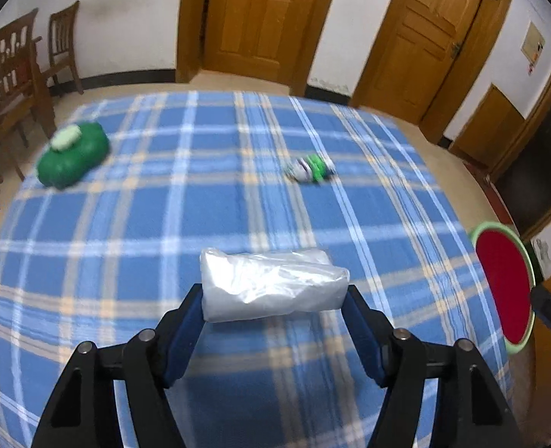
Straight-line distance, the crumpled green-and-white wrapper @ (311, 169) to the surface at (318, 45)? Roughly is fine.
~157 cm
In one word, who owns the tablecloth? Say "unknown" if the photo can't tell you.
Unknown
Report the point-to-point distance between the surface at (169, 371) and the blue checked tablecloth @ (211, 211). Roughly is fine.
~14 cm
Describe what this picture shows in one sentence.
A black two-fingered gripper reaches over a table covered with a blue and white checked cloth, with a white item near its fingers and a few small green, white and red items around it.
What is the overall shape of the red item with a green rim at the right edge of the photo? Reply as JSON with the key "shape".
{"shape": "oval"}
